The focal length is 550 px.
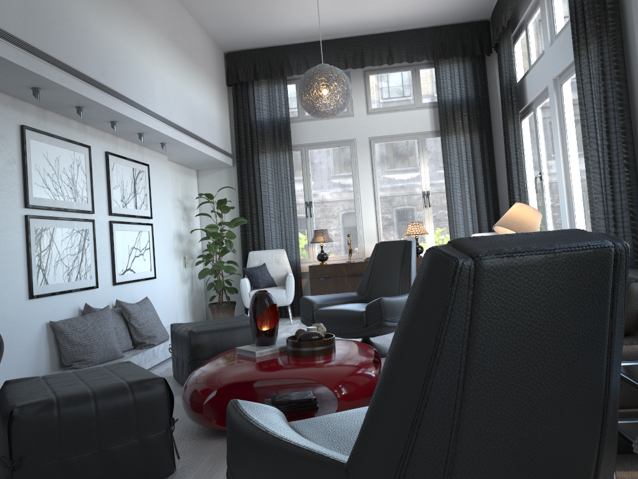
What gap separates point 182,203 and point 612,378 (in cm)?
584

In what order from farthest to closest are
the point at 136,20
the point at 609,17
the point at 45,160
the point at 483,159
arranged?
the point at 483,159 > the point at 136,20 > the point at 45,160 > the point at 609,17

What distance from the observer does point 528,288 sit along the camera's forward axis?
2.79ft

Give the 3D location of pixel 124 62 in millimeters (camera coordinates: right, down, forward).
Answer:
(-1448, -1153, 4119)

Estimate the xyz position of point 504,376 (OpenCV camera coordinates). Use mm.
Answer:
(293, 250, 869)

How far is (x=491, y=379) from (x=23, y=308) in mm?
3243

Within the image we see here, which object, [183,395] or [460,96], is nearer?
[183,395]

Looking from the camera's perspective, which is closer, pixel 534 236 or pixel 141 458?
pixel 534 236

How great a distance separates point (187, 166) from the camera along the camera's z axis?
21.5ft

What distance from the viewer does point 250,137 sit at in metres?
6.76

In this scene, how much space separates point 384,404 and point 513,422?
0.21m

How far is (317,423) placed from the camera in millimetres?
1438

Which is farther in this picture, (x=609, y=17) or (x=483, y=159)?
(x=483, y=159)

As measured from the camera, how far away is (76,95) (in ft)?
11.4

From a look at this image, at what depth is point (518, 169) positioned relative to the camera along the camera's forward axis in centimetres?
575

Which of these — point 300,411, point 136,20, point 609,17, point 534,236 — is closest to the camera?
point 534,236

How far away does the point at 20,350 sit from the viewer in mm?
3292

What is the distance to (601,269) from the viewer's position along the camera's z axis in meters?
0.90

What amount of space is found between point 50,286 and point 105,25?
183 centimetres

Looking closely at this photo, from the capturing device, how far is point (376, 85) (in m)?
6.74

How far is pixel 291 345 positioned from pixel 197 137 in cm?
354

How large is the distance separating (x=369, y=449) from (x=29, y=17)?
3.04m

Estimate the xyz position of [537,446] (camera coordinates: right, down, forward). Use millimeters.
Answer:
(365, 382, 923)
